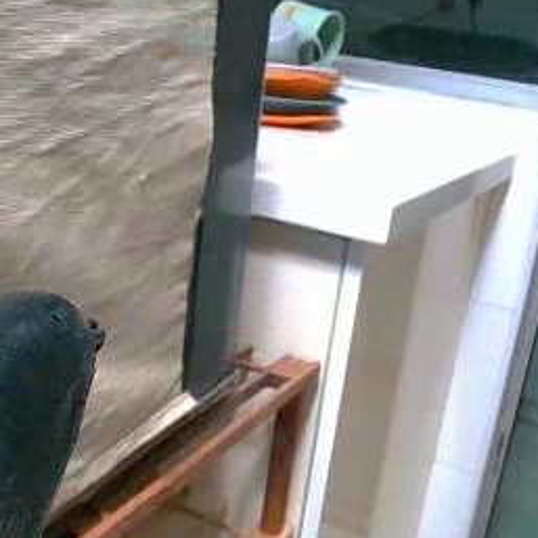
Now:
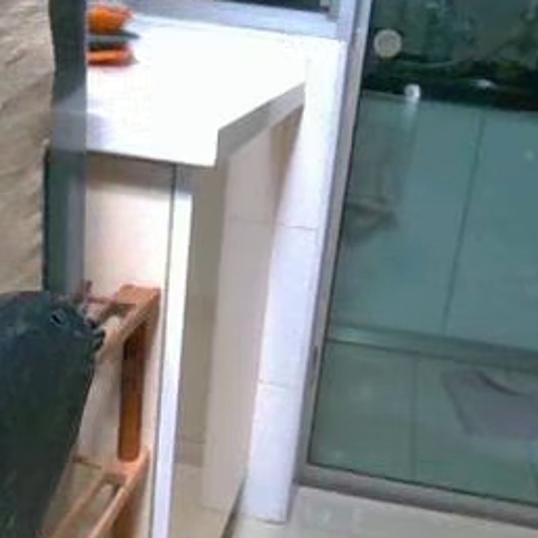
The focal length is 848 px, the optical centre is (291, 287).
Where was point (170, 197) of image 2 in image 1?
[340, 271]
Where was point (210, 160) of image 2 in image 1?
[382, 237]
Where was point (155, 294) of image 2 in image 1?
[315, 367]
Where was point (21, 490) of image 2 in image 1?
on the gripper
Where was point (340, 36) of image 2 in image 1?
out of view
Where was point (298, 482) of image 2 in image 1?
out of view
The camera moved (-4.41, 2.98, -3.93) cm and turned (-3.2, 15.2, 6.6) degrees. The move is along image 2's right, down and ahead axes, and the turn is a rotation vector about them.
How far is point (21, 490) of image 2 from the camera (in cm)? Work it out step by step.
Same point in image 1: it moves with the camera, so can't triangulate
Depth by eye ≈ 8.1 cm
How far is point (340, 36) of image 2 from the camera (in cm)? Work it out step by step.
Same point in image 1: out of view, so can't triangulate
Depth by eye ≈ 108.4 cm
